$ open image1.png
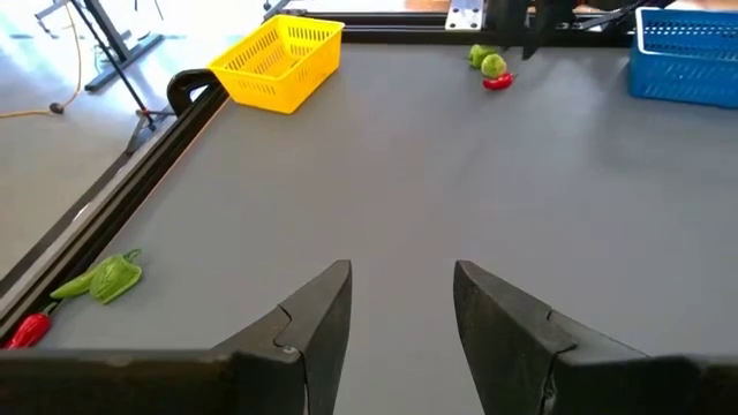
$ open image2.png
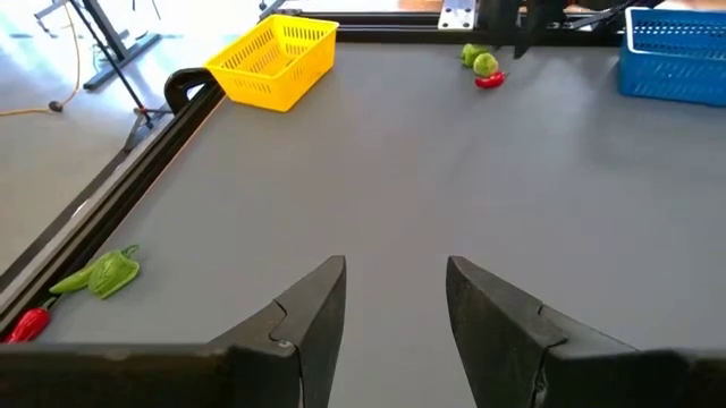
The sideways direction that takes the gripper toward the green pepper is left.
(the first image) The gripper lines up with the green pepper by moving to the left.
